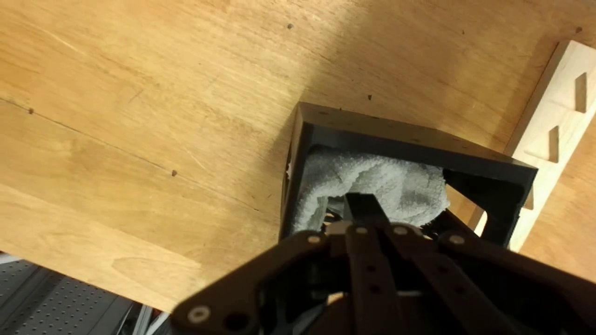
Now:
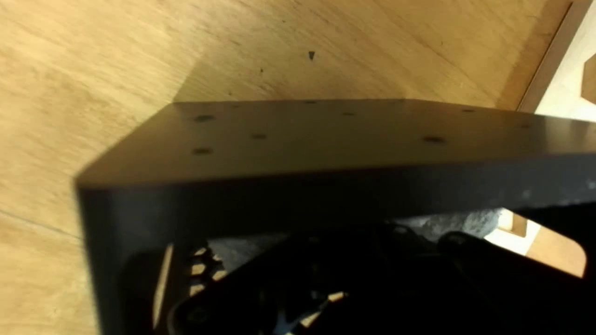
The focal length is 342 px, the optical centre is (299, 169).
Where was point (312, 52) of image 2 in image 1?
[370, 95]
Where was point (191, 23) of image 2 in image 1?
[301, 87]
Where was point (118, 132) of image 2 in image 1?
[265, 147]
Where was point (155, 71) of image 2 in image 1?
[283, 114]
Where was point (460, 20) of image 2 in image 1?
[468, 65]
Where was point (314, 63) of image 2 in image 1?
[371, 101]
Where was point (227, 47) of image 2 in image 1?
[320, 97]
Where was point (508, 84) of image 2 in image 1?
[510, 102]
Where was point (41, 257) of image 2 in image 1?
[227, 213]
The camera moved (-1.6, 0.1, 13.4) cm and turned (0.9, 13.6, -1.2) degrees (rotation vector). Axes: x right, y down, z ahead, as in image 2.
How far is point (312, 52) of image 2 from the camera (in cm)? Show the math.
In image 1: (370, 95)
Lens distortion: small
Corrected for the turn = (370, 95) rotated by (-0.9, -13.6, 1.2) degrees = (289, 103)
Disparity in y = 103 - 52 = 51 px
Pixels from centre = 103 - 169 = -66 px
Depth = (focal length · move down - pixels from centre · move ahead) / disparity = (342 · 0.1 - (-66) · 13.4) / 51 = (34.2 - (-884.4)) / 51 = 918.6 / 51 = 18.0 cm
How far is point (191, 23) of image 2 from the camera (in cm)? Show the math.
In image 1: (301, 87)
Lens distortion: small
Corrected for the turn = (301, 87) rotated by (-0.9, -13.6, 1.2) degrees = (220, 90)
Disparity in y = 90 - 23 = 67 px
Pixels from centre = 90 - 169 = -79 px
Depth = (focal length · move down - pixels from centre · move ahead) / disparity = (342 · 0.1 - (-79) · 13.4) / 67 = (34.2 - (-1058.6)) / 67 = 1092.8 / 67 = 16.3 cm
